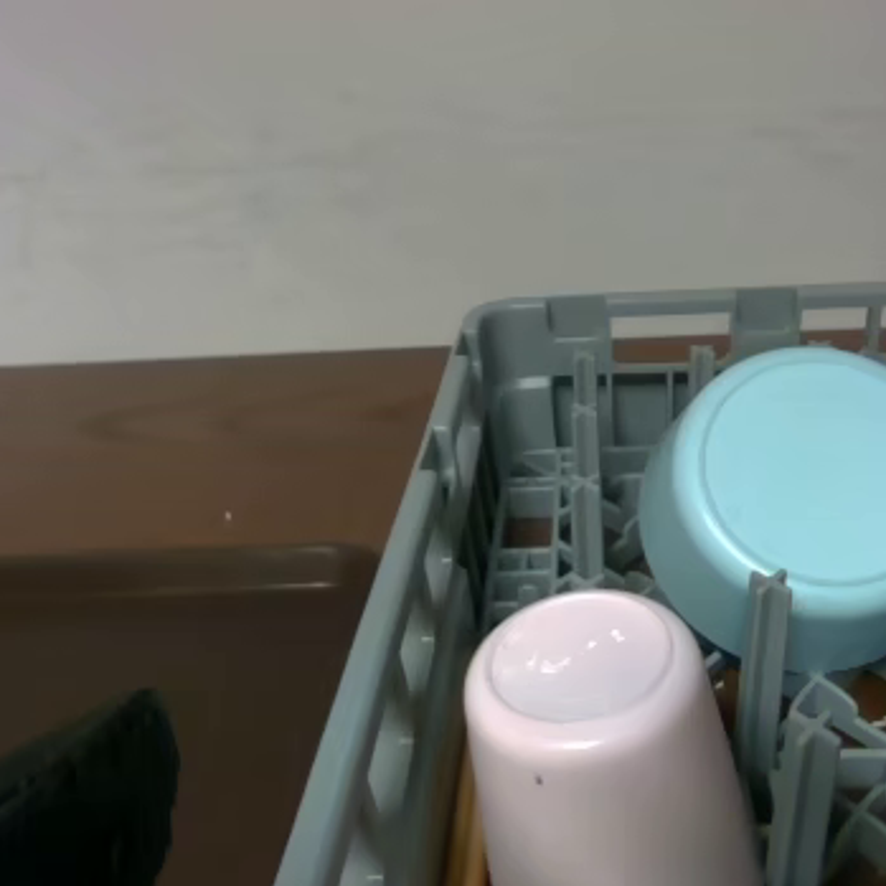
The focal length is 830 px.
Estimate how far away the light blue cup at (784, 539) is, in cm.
28.1
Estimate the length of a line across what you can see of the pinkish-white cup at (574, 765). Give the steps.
Physical size ≈ 5.8 cm
Edges: (475, 782), (726, 741)
Size in pixels = √((726 - 475)² + (782 - 741)²) = 254 px
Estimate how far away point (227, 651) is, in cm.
34.5
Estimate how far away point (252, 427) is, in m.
0.53
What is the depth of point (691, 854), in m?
0.18
